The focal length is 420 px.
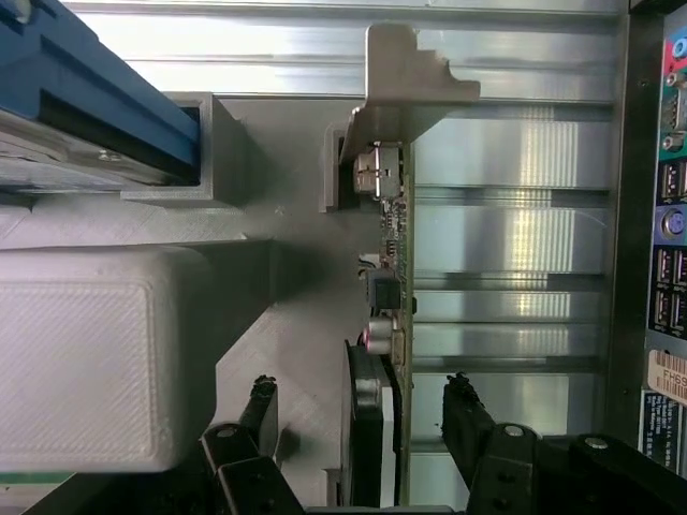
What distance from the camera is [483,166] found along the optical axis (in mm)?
195

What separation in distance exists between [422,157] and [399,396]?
4.55 inches

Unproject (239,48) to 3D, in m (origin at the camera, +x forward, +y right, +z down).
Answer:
(0.190, -0.046, -0.097)

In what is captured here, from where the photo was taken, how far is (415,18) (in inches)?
7.46

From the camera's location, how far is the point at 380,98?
0.07m

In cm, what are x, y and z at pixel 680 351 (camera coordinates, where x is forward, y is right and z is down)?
(16.7, 13.5, 3.6)

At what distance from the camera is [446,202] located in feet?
0.64

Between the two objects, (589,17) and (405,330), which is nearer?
(405,330)

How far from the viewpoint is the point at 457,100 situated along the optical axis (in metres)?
0.07

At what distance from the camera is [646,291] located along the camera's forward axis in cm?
18.3

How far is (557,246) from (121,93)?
0.18 metres

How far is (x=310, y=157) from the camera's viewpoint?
7.44 inches

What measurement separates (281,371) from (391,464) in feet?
0.28

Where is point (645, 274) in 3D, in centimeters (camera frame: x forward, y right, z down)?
(18.2, 13.2, 0.5)

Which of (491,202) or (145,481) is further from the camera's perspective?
(491,202)

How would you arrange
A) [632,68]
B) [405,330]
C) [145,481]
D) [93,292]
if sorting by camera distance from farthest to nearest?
[632,68], [405,330], [145,481], [93,292]

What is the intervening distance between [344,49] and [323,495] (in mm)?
206

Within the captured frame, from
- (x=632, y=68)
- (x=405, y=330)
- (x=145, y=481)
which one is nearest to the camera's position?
(x=145, y=481)

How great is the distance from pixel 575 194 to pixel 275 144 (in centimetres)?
14.0

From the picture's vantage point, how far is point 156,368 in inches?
2.02

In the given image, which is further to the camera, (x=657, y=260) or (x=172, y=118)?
(x=657, y=260)

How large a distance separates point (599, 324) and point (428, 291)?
0.271 ft

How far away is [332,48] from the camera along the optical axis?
190 mm
